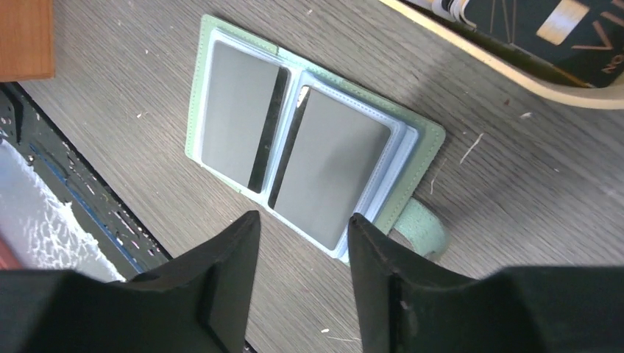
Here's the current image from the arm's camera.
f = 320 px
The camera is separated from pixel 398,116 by 152 millimetres.
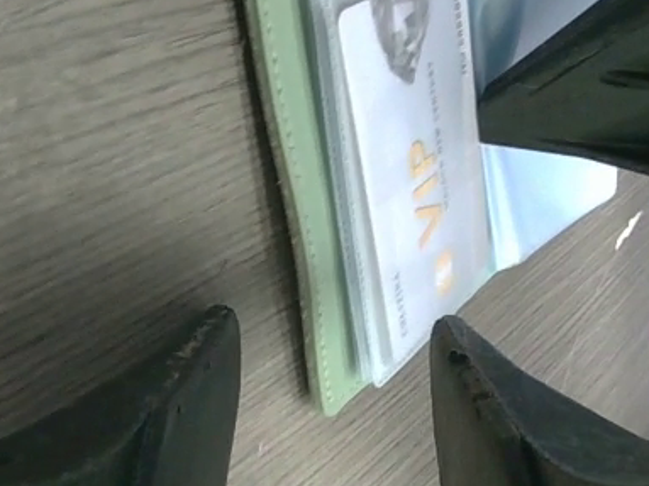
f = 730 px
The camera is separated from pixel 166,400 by 96 millimetres.
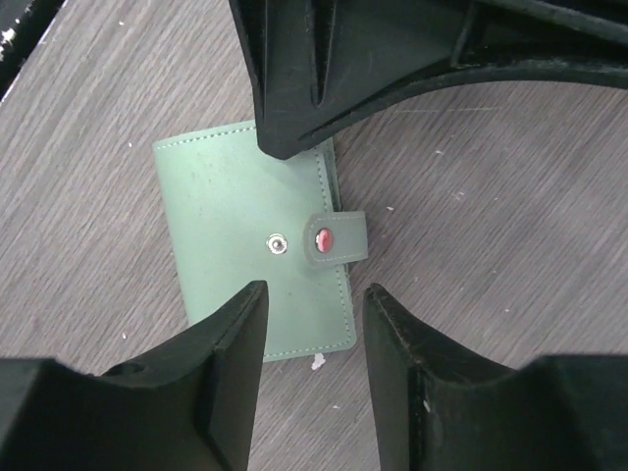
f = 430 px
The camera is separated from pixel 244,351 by 100 millimetres.
